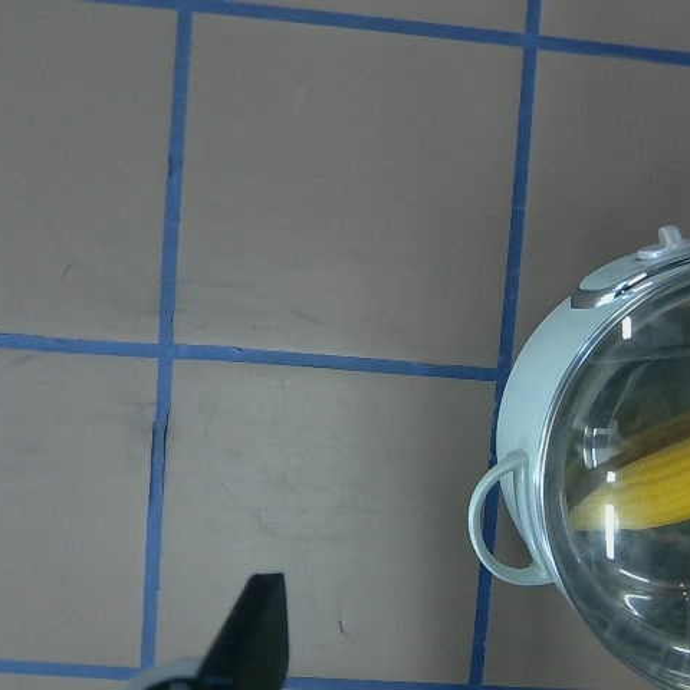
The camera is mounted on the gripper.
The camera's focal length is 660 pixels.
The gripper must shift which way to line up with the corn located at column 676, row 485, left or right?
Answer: Right, that's it.
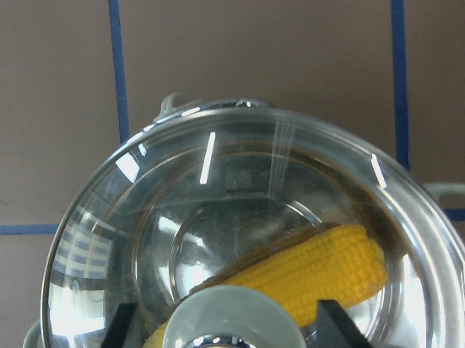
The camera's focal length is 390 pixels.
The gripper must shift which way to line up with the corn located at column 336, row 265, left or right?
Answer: Right, that's it.
